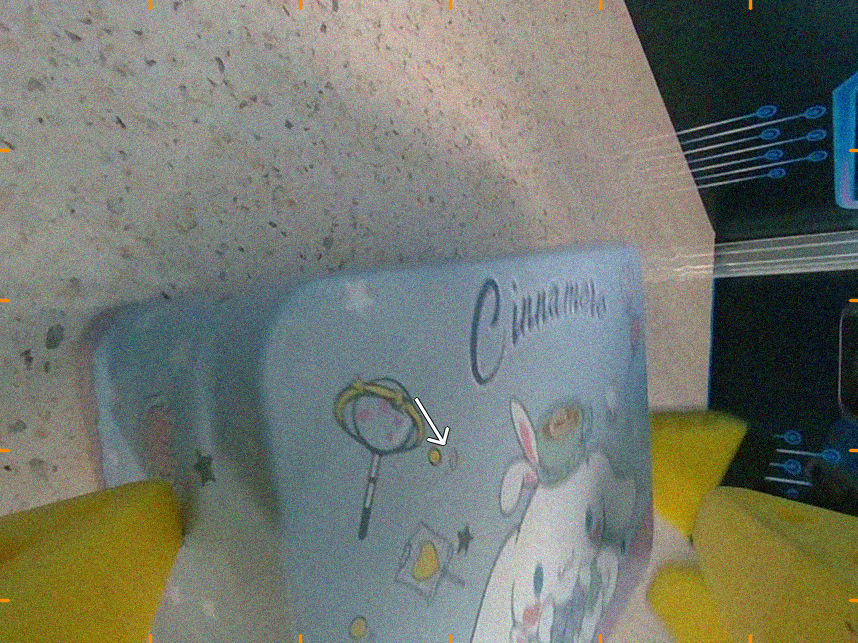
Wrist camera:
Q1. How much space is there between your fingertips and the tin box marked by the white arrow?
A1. 1.3 cm.

